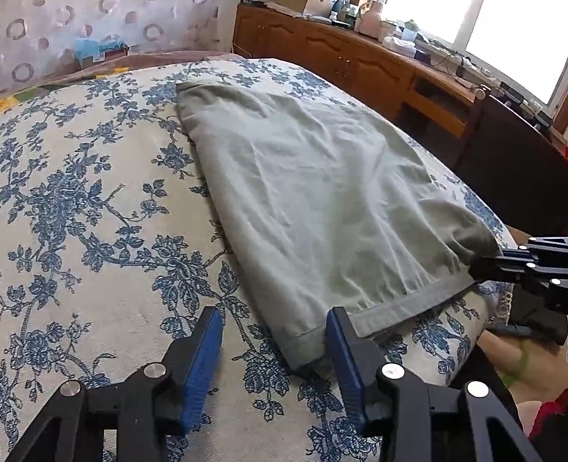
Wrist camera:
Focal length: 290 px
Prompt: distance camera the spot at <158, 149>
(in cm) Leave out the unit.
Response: 20.9

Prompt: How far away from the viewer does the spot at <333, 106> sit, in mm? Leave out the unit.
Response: 320

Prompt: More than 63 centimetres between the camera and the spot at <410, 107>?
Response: Yes.

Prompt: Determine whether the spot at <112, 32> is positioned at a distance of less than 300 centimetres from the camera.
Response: Yes.

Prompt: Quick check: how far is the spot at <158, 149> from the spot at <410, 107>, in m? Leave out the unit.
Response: 1.319

